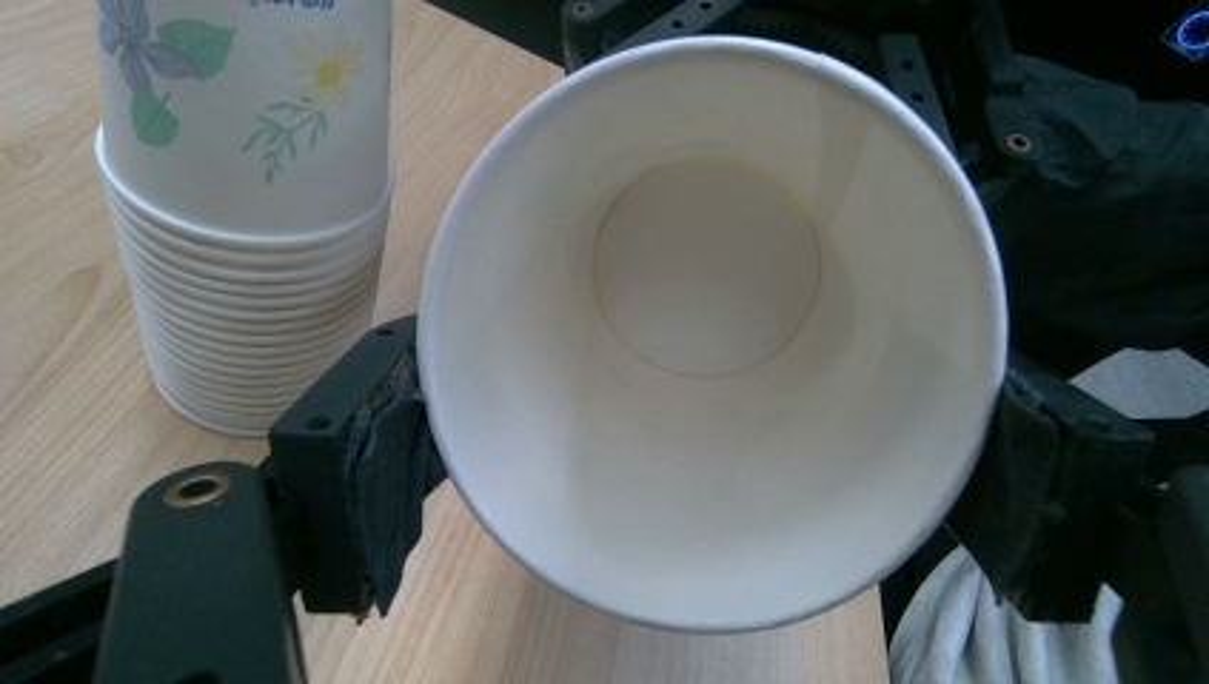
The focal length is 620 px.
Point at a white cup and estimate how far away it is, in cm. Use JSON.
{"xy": [708, 323], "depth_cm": 14.0}
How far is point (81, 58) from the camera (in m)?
0.301
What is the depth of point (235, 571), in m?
0.056
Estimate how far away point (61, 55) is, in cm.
29.8
